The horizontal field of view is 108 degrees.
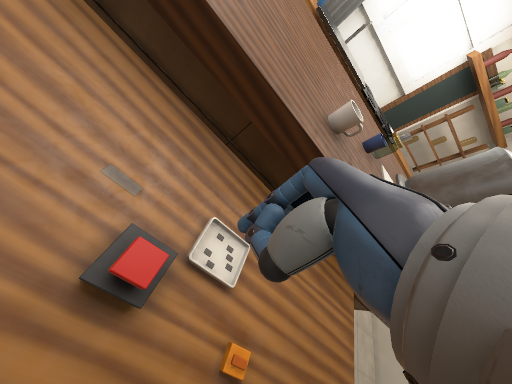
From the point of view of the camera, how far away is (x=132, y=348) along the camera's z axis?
1.031 feet

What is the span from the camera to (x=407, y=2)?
7.800 ft

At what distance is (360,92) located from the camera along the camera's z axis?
7.979ft

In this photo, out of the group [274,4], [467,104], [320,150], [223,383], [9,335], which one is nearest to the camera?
[9,335]

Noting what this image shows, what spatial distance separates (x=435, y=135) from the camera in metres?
3.31

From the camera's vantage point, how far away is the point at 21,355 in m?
0.24

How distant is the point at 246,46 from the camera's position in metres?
0.45

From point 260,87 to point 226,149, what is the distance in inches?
8.51

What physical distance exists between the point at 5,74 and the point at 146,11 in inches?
14.90

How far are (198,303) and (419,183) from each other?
142.2 centimetres

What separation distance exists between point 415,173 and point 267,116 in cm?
449.5

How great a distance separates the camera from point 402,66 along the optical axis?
280.4 cm

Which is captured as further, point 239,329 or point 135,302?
point 239,329

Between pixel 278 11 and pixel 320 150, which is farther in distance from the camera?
pixel 278 11

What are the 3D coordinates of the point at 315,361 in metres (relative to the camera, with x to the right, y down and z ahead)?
(0.182, 0.518, 0.572)

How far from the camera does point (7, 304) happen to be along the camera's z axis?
249mm

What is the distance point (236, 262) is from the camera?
1.626 ft

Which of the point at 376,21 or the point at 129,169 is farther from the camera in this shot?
the point at 376,21

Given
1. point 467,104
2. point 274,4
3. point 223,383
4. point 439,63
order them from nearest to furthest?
point 223,383 → point 274,4 → point 439,63 → point 467,104

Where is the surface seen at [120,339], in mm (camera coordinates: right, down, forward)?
(-223, 243, 308)

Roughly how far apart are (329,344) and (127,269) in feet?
2.30

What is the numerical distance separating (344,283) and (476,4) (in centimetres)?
377.9

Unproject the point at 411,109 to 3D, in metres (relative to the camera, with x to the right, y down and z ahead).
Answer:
(2.585, -1.372, 3.116)
